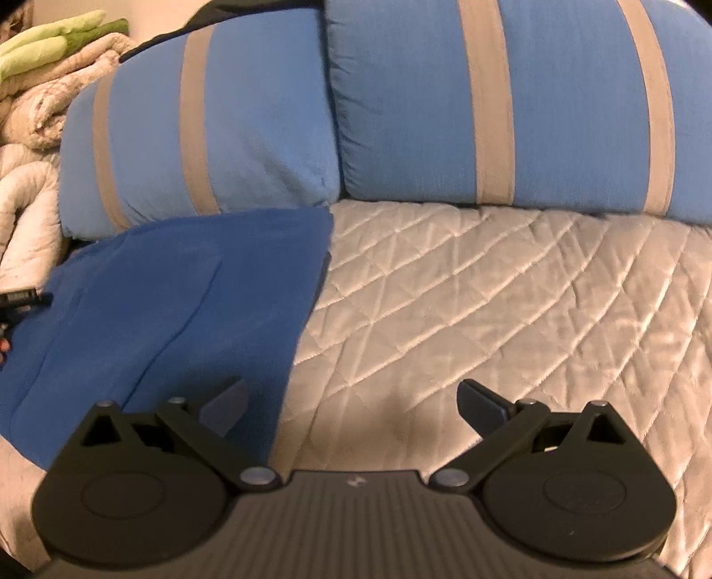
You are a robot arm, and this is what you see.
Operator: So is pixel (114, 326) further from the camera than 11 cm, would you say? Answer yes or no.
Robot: yes
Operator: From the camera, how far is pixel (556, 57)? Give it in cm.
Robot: 22.0 cm
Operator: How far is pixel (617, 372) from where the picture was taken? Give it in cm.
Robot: 17.5 cm
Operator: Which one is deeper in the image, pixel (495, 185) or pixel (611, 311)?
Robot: pixel (495, 185)
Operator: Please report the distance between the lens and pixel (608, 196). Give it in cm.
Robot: 27.4 cm
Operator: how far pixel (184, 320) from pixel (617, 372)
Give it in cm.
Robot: 32.1 cm
